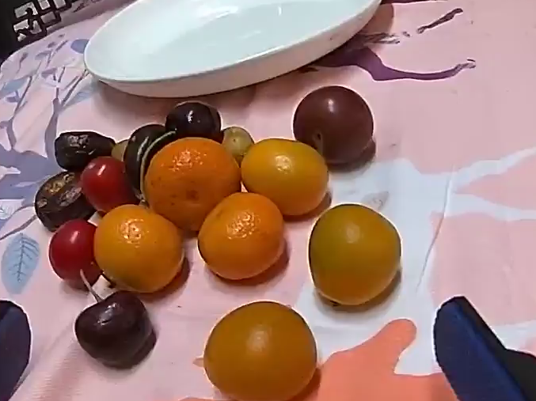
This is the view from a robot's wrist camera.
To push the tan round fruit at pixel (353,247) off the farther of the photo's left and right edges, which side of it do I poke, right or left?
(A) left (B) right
(B) right
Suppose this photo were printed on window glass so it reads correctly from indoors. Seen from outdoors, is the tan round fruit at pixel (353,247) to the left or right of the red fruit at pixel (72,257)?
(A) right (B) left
(B) left
